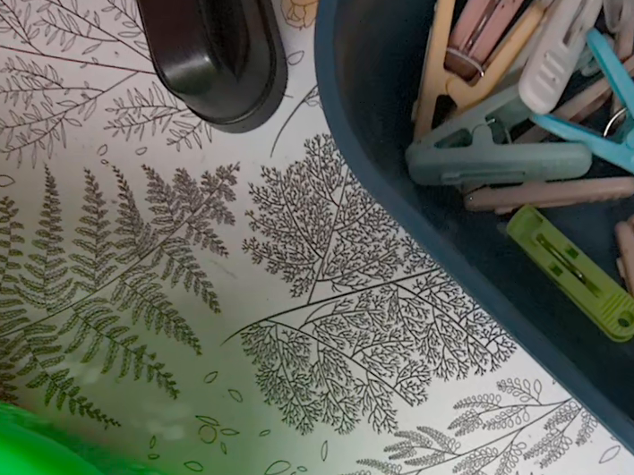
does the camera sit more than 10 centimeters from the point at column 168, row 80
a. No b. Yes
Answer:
b
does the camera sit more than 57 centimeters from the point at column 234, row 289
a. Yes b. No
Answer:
b
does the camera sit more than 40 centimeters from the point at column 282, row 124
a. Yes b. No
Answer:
b
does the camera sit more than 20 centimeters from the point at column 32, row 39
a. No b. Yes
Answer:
b
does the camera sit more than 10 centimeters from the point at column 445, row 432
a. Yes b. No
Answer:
a
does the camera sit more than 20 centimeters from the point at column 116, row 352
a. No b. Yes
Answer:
b
